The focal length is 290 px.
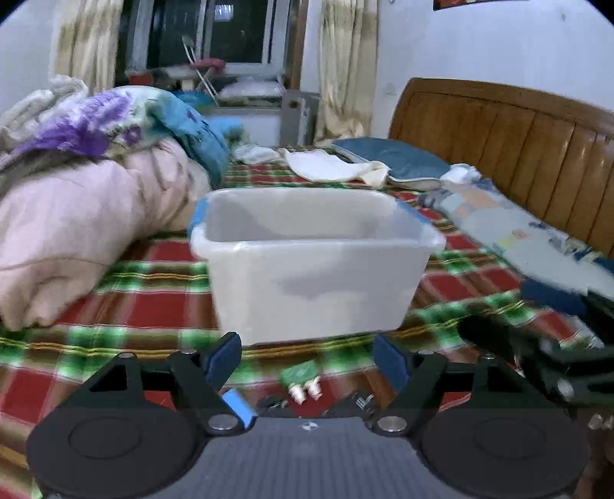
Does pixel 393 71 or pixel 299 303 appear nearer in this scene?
pixel 299 303

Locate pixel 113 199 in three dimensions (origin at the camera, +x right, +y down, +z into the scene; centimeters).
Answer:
(-31.7, -12.0, 37.9)

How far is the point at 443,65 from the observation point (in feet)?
3.708

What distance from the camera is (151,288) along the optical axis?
387mm

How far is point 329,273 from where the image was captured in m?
0.285

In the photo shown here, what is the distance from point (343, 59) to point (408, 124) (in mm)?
780

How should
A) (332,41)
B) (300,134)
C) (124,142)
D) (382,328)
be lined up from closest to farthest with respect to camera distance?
(382,328), (124,142), (332,41), (300,134)

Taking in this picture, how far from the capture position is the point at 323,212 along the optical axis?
0.419m

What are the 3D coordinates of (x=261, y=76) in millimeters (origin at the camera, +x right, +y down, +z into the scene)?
(-396, -1711, 2053)

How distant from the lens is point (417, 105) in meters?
1.328

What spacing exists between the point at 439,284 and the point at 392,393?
0.866 ft

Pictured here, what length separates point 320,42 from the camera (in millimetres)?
1550

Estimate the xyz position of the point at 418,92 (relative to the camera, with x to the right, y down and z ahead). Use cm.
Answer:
(64.1, -104.1, 132.0)

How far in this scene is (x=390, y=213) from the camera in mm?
399

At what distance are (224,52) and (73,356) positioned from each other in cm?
276.9

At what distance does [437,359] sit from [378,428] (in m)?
0.047

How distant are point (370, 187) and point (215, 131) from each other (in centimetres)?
54.9

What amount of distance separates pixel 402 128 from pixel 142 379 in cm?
174.5

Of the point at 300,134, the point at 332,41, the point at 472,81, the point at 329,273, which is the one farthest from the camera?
the point at 300,134

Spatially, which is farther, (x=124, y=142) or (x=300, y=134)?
(x=300, y=134)

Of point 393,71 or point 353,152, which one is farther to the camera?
point 393,71

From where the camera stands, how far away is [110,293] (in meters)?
0.362

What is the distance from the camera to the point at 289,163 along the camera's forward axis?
3.546ft
